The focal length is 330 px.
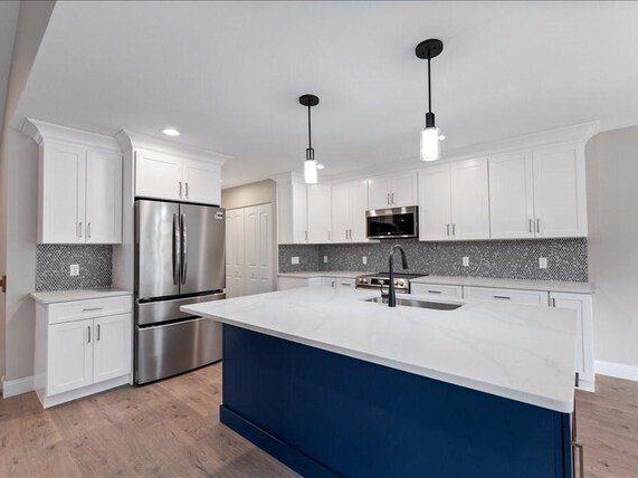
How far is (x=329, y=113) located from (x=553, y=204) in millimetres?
2356

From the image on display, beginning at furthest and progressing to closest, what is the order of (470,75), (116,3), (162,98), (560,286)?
1. (560,286)
2. (162,98)
3. (470,75)
4. (116,3)

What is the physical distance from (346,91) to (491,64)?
911mm

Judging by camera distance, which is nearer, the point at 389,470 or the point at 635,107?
the point at 389,470

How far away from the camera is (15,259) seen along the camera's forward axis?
3043 millimetres

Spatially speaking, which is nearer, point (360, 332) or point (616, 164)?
point (360, 332)

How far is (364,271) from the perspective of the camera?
4.92m

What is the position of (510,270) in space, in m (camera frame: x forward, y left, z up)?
(3.62, -2.17, -0.36)

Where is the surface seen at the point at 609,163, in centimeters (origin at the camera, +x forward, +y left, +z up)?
(307, -283, 73)

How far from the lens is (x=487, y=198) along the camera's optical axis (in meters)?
3.52

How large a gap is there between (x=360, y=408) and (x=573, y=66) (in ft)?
7.76

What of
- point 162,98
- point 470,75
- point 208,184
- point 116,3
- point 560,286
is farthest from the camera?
point 208,184

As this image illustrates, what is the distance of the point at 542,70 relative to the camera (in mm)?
2005

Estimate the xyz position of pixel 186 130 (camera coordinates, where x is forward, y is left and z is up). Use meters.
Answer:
(3.06, 1.22, 1.00)

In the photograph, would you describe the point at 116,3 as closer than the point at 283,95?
Yes

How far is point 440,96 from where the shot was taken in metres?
2.36

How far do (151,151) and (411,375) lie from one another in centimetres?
322

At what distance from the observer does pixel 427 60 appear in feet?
6.23

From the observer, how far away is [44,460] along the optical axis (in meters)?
2.09

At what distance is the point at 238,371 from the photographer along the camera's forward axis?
2.31 meters

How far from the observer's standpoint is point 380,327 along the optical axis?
1.57m

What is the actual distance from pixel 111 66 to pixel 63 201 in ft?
5.44

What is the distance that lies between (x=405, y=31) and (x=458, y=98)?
959 mm
